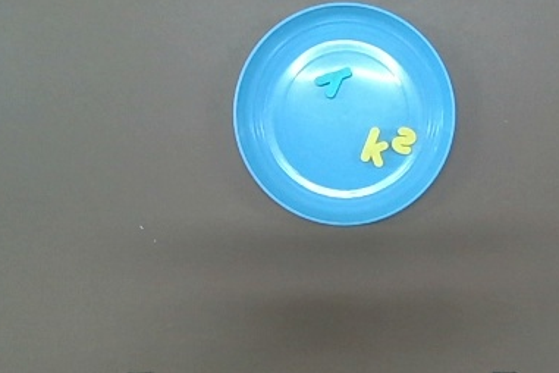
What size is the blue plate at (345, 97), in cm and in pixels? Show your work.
Real size ≈ 19.8 cm
Edges: (344, 3), (344, 225)
Size in pixels = 225 - 3 = 222 px
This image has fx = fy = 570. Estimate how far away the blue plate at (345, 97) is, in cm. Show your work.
Depth = focal length · real size / size in pixels = 570 · 19.8 / 222 = 50.8 cm
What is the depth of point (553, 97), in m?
0.530
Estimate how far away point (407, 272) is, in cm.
54.7
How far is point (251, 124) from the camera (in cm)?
51.5
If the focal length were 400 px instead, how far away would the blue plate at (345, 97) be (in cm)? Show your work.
Depth = focal length · real size / size in pixels = 400 · 19.8 / 222 = 35.7 cm
